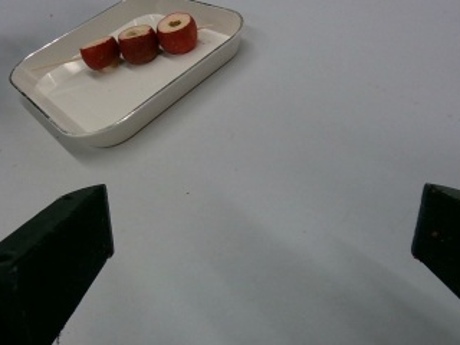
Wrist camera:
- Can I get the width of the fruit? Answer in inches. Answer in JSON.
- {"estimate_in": 1.1}
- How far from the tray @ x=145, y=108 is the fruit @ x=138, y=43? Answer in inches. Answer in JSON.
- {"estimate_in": 3.0}
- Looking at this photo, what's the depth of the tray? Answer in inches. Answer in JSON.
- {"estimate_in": 7.3}
